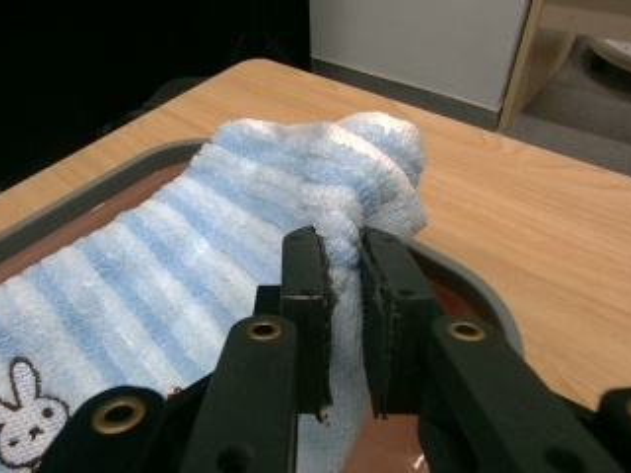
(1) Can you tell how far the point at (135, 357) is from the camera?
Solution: 4.3 inches
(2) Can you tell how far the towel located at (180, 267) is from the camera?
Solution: 5.6 inches
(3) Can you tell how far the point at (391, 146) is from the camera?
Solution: 5.5 inches
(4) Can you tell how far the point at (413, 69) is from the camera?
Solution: 54.0 inches
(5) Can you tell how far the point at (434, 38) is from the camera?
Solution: 50.0 inches
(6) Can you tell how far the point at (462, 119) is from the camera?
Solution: 53.6 inches
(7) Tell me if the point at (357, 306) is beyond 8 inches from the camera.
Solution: nope
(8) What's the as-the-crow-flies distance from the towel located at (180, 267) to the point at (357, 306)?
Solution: 2.8 inches
